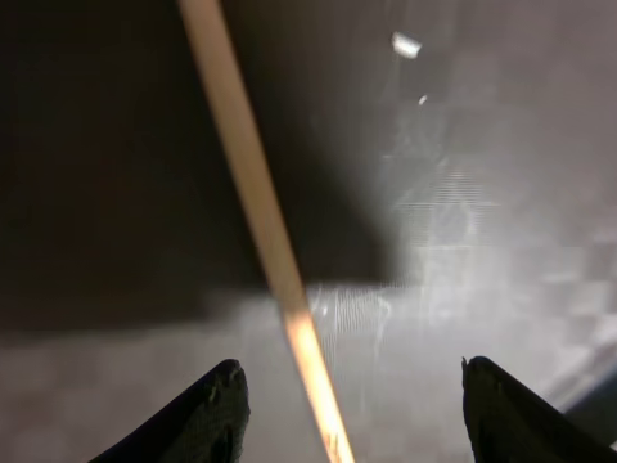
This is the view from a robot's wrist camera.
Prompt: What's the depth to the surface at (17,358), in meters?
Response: about 0.115 meters

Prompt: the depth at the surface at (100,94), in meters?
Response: about 0.094 meters

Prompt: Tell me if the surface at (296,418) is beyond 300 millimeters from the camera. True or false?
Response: false

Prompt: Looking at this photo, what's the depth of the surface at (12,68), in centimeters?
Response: about 9.2 centimeters

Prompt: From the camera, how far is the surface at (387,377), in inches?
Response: about 5.0 inches

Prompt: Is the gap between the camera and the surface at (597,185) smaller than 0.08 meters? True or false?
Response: false

